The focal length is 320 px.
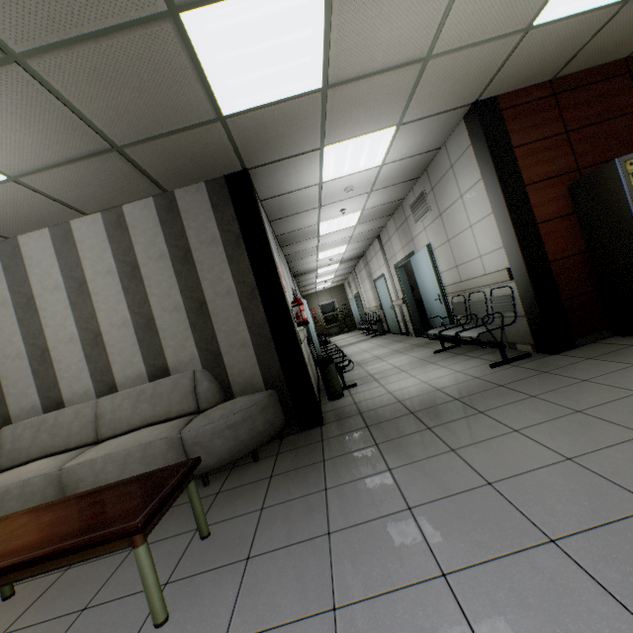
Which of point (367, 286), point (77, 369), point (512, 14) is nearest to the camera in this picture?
point (512, 14)

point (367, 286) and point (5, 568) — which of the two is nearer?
point (5, 568)

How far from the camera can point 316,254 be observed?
398 inches

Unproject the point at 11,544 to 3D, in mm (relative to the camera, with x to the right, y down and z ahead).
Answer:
(-1686, 1260, 1749)

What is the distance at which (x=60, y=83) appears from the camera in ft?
7.11

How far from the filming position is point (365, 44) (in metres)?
2.60

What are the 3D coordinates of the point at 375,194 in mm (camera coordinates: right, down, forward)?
(1149, -2385, 6180)

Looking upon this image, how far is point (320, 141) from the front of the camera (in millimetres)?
3840

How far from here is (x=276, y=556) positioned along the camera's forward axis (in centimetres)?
182

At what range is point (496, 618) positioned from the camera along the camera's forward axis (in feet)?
3.77

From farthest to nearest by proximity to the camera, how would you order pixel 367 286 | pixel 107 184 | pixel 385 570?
pixel 367 286
pixel 107 184
pixel 385 570

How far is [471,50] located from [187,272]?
3782 mm

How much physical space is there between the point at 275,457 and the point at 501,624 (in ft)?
8.05

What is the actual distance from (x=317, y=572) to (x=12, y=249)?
4.89 metres

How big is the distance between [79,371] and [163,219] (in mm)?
2133

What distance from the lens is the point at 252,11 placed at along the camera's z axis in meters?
2.07

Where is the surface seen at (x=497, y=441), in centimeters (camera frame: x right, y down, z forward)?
(133, 92, 232)

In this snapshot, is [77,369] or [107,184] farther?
[77,369]

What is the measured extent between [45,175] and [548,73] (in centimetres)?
565

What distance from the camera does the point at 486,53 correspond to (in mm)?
3146

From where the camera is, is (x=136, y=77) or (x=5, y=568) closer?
(x=5, y=568)

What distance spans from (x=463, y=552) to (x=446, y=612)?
0.31m

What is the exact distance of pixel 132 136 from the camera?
9.32 feet
